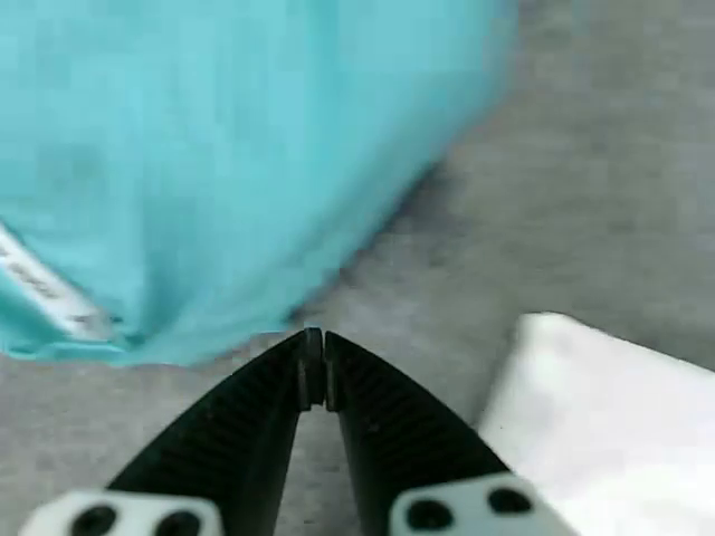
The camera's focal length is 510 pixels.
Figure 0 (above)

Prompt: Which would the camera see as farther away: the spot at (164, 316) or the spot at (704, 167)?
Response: The spot at (704, 167).

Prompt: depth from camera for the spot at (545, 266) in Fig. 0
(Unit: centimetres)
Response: 20.8 centimeters.

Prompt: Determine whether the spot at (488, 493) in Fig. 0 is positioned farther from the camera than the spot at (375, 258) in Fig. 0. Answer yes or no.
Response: No.

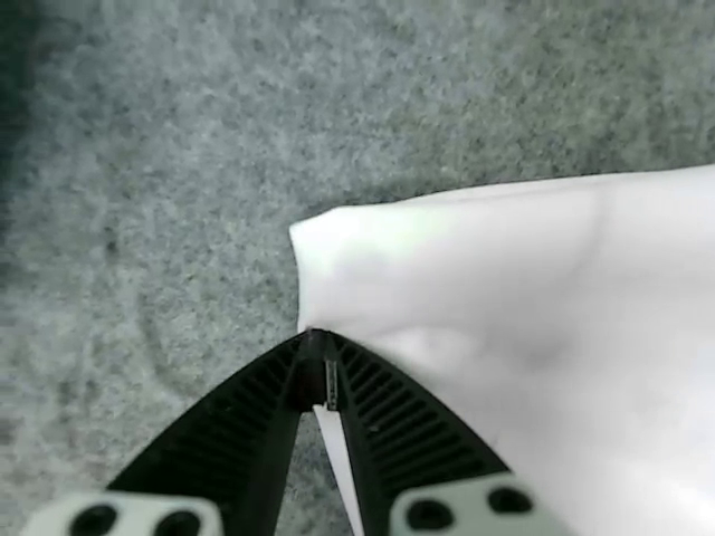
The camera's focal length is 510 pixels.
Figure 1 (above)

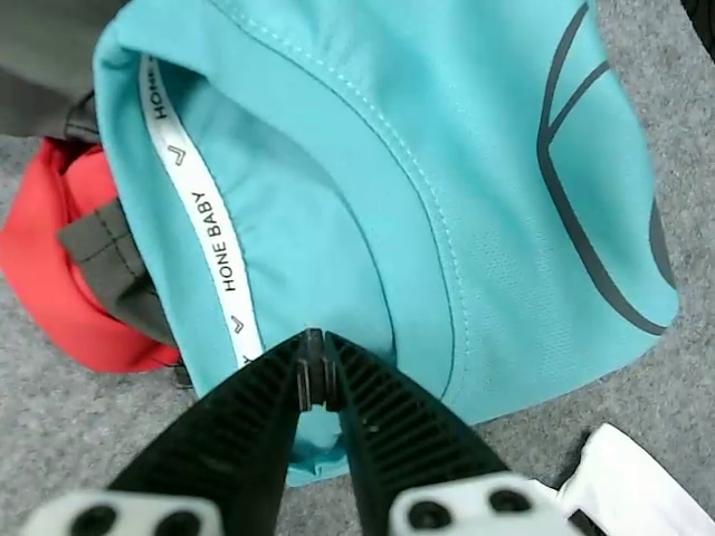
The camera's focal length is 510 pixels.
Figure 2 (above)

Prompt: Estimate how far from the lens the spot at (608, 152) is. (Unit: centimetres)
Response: 15.8 centimeters.

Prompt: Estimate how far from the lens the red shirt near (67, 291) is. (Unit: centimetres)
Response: 16.5 centimeters.

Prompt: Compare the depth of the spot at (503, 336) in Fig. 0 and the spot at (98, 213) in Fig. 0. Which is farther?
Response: The spot at (503, 336) in Fig. 0.

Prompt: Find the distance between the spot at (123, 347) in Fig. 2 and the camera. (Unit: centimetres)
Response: 18.4 centimeters.

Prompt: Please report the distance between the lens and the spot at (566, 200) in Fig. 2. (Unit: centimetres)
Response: 16.5 centimeters.

